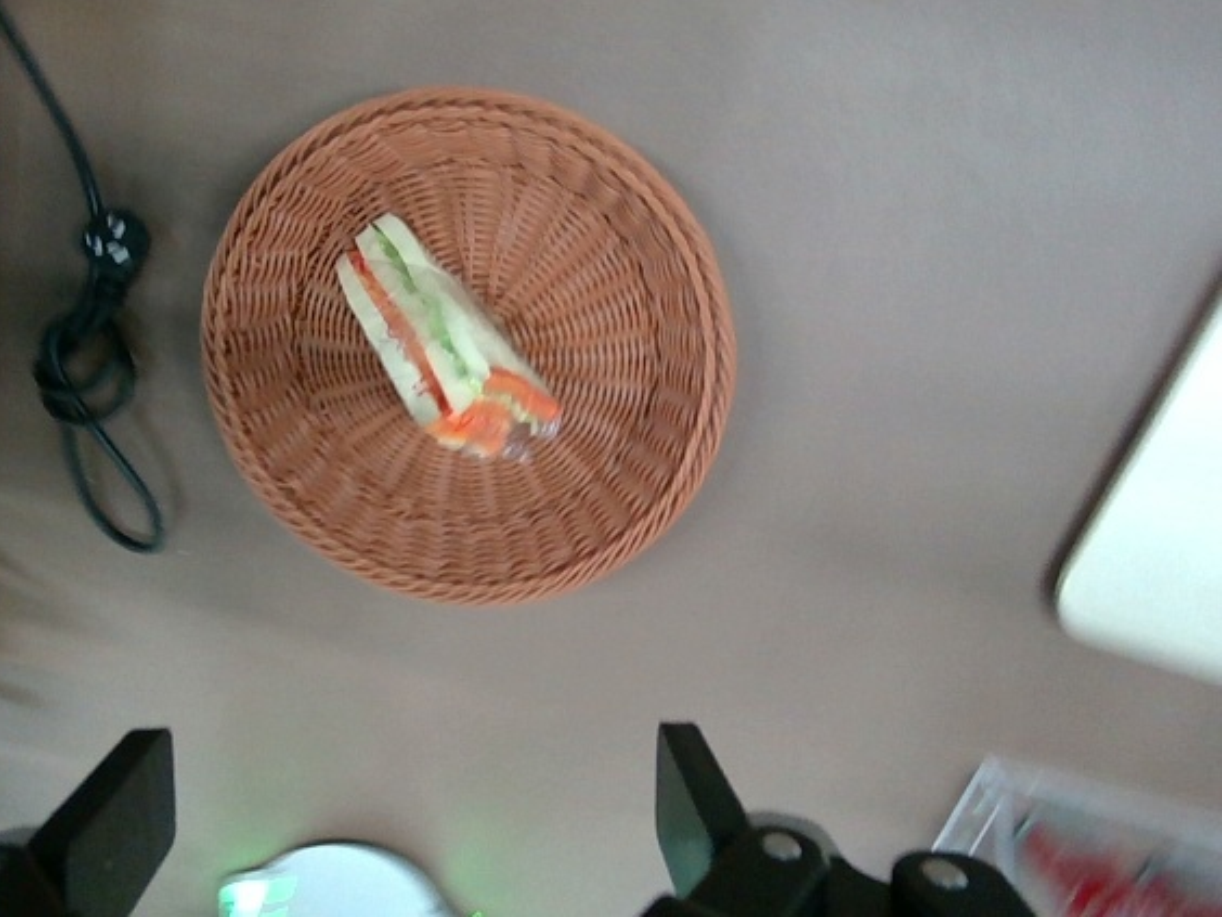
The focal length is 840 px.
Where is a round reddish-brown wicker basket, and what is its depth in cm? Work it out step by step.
Position in the image: (638, 473)
Opposite edges: (206, 280), (727, 411)
Span in pixels = sqrt((727 - 206)^2 + (411 - 280)^2) = 537 px
True span: about 29.3 cm
Distance from the camera = focal length * true span / span in pixels = 840 * 29.3 / 537 = 45.8 cm
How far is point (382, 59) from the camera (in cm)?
46.2
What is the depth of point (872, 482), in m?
0.523
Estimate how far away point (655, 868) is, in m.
0.636
